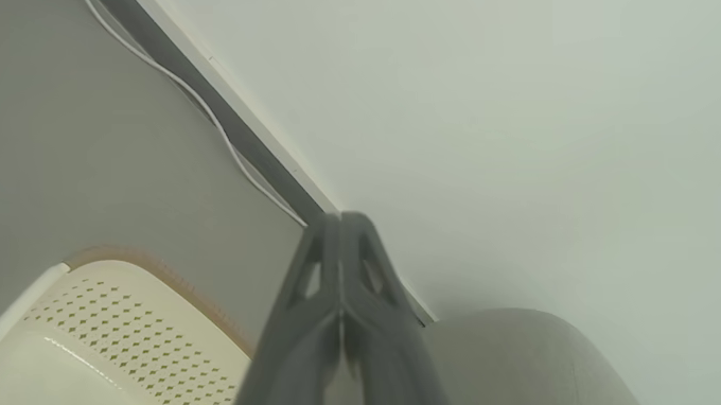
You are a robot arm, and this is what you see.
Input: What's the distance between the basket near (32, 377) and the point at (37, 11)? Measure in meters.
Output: Approx. 0.435 m
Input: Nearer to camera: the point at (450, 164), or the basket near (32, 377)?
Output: The basket near (32, 377)
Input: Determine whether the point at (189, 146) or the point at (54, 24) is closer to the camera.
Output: The point at (54, 24)
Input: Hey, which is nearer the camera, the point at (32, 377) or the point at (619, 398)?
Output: The point at (32, 377)
